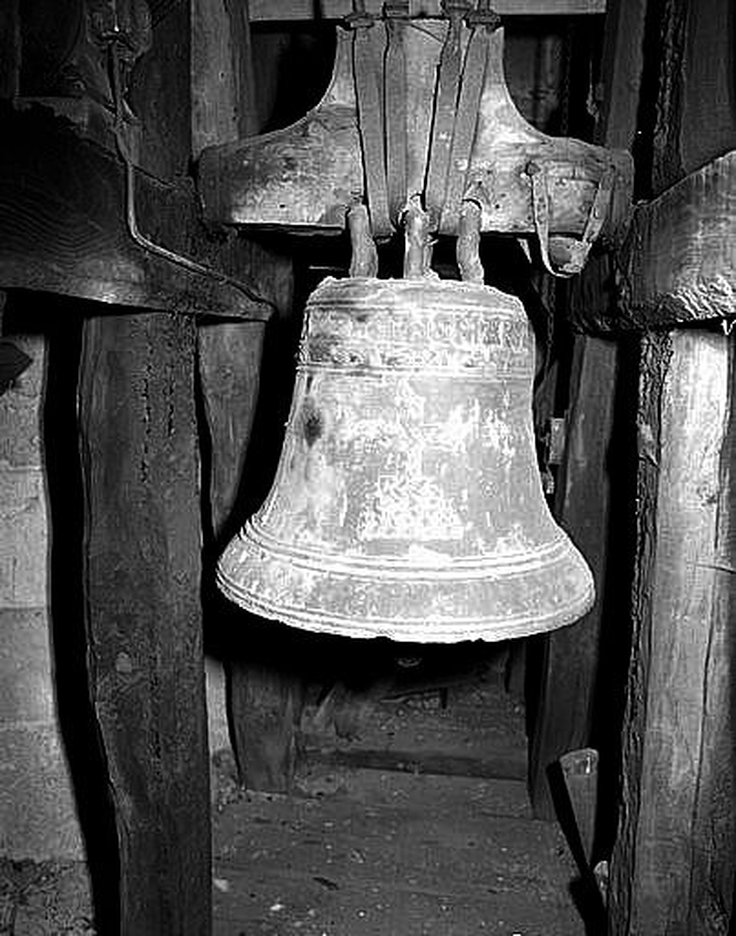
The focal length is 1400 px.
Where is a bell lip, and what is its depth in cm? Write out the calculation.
Pixel: (404, 627)
Opposite edges: (221, 591), (587, 613)
Size in pixels = √((587 − 221)² + (613 − 591)²) = 367 px
Actual size ≈ 66.8 cm
Depth = focal length × actual size / size in pixels = 1400 × 66.8 / 367 = 254.8 cm
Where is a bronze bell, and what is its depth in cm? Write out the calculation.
Pixel: (411, 474)
Opposite edges: (408, 638), (411, 280)
Size in pixels = √((411 − 408)² + (638 − 280)²) = 358 px
Actual size ≈ 67.6 cm
Depth = focal length × actual size / size in pixels = 1400 × 67.6 / 358 = 264.4 cm
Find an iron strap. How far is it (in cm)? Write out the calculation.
Pixel: (371, 125)
Opposite edges: (360, 17), (382, 236)
Size in pixels = √((382 − 360)² + (236 − 17)²) = 220 px
Actual size ≈ 43.8 cm
Depth = focal length × actual size / size in pixels = 1400 × 43.8 / 220 = 278.7 cm
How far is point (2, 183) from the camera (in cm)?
261.3
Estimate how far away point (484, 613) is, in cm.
257.3
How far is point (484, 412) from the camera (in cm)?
269.6
